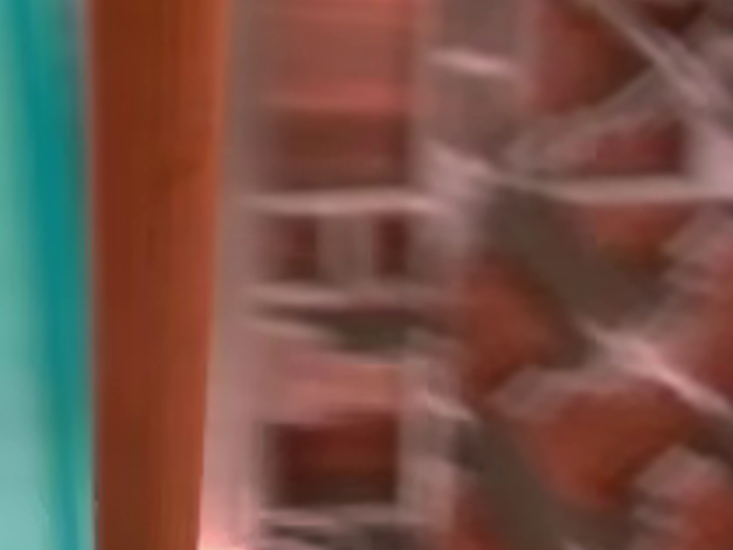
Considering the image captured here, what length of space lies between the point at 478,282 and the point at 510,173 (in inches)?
0.96

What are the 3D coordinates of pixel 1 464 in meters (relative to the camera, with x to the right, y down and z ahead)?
(-0.083, 0.043, 0.249)

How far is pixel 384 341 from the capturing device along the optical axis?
24.7cm

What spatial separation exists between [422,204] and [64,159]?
73 millimetres

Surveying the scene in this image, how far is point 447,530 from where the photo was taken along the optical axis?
0.27 m

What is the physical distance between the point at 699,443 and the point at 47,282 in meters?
0.15

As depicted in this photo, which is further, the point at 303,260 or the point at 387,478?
the point at 387,478

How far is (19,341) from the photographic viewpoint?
0.24m

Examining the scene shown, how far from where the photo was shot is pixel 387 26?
0.22 meters

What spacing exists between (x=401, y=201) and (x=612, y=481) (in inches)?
3.31

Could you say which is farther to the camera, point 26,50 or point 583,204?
point 583,204

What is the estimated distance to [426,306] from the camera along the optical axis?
24.6 centimetres

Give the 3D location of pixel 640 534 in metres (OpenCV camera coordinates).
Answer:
(0.060, 0.059, 0.273)

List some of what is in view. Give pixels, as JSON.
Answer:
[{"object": "wooden chopstick", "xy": [156, 218]}]

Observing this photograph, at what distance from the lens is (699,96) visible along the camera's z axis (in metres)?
0.24

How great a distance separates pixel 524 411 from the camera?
0.850 feet

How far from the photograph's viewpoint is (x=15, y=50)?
0.719ft
